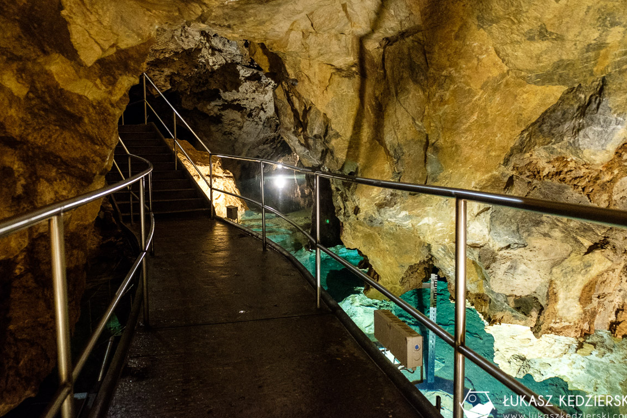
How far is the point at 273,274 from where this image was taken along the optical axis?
11.6ft

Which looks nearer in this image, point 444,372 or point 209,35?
point 444,372

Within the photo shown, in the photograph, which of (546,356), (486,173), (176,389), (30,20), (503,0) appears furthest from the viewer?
(546,356)

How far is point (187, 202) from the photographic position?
6730mm

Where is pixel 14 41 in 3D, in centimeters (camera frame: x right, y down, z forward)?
(-254, -142, 330)

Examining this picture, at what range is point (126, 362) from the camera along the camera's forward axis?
206 centimetres

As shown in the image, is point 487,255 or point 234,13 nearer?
point 234,13

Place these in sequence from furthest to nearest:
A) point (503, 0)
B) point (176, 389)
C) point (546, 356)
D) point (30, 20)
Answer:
1. point (546, 356)
2. point (503, 0)
3. point (30, 20)
4. point (176, 389)

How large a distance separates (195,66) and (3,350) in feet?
27.4

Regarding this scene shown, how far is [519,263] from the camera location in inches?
268

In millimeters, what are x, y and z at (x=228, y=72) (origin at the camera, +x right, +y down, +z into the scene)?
(-2271, -3626, 10499)

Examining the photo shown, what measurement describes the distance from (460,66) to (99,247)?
19.4ft

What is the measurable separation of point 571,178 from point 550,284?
2.02 meters

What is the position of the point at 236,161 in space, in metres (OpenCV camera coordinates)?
(-2.79, -1.74, 14.32)

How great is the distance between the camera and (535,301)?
7.14 meters

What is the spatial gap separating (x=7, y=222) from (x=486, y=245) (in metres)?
7.00

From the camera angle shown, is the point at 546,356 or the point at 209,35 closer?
the point at 546,356

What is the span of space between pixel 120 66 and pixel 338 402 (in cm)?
405

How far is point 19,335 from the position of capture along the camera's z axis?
348cm

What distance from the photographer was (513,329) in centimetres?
763

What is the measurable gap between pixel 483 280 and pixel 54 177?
7.27 metres

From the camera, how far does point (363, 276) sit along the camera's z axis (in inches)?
82.8

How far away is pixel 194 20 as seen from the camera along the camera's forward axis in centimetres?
452
